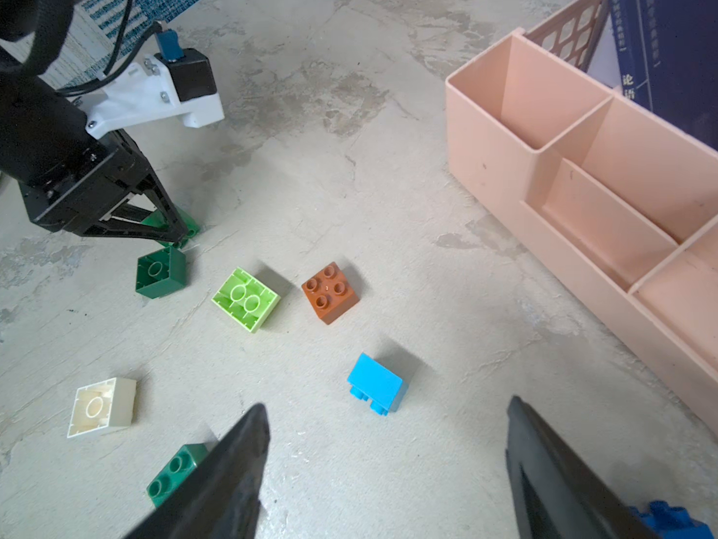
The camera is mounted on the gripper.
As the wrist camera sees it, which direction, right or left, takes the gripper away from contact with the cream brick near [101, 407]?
right
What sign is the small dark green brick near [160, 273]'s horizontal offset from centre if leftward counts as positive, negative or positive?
positive
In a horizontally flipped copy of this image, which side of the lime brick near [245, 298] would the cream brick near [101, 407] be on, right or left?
right
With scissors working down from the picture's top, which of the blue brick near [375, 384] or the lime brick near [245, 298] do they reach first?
the lime brick
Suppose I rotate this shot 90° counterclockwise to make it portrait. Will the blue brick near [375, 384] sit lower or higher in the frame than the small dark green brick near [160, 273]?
higher
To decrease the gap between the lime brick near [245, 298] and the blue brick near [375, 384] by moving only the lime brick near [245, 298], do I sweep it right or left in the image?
right
